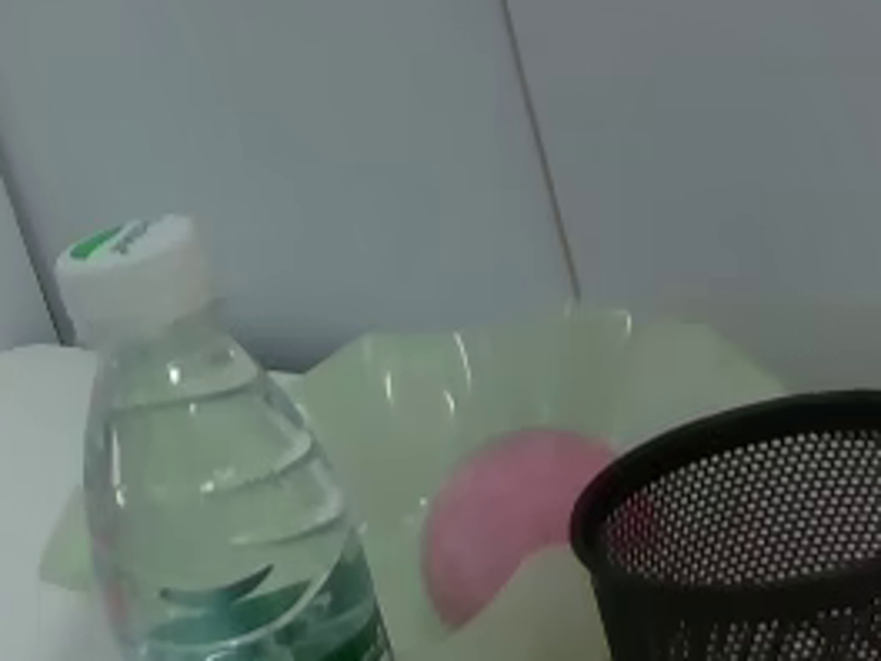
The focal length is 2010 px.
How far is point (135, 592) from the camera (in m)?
0.442
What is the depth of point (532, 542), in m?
0.548
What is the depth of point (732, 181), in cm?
64.3
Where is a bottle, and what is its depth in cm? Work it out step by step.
Position in the image: (255, 635)
Opposite edges: (118, 646), (364, 561)
Span in pixels = √((364 − 118)² + (646 − 561)²) = 260 px
True span ≈ 5.8 cm
Depth = focal length × true span ÷ span in pixels = 2010 × 5.8 ÷ 260 = 44.8 cm
